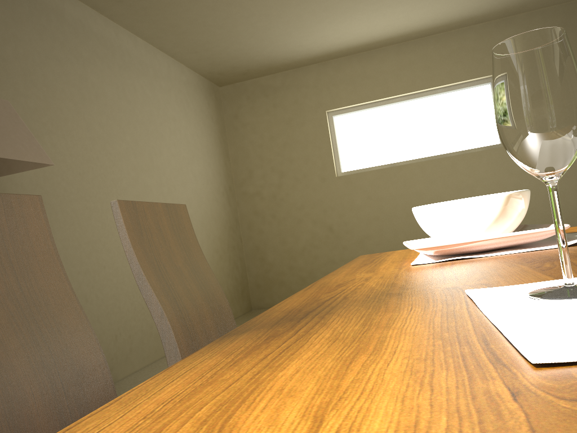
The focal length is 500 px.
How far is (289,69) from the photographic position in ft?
20.9

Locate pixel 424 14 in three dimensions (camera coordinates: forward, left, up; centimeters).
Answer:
(530, -144, 214)

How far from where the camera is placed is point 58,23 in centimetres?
372

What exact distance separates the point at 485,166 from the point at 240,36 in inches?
123

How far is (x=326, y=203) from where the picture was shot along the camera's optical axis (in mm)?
6296

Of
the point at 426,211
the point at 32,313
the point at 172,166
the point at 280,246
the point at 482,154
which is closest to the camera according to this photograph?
the point at 32,313

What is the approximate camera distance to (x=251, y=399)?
0.96 ft

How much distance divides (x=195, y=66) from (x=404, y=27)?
7.92ft

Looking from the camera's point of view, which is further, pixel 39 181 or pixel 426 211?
pixel 39 181

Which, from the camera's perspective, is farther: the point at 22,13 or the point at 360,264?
the point at 22,13

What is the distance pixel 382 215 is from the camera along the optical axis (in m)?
6.11

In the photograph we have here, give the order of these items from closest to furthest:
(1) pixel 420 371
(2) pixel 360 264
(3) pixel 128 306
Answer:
(1) pixel 420 371 < (2) pixel 360 264 < (3) pixel 128 306

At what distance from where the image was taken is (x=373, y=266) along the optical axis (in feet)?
3.50

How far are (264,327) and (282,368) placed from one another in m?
0.18

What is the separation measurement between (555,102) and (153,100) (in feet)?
16.0

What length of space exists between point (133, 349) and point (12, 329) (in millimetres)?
3488

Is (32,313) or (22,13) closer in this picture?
(32,313)

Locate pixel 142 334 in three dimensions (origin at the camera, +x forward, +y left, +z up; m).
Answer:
(4.12, 1.20, -0.97)

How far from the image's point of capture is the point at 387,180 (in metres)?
6.09

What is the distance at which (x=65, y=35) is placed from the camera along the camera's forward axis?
3.77 meters

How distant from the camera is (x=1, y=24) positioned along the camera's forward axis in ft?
10.4

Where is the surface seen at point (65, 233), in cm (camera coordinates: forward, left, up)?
(344, 153, -11)

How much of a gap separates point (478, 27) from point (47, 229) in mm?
6027
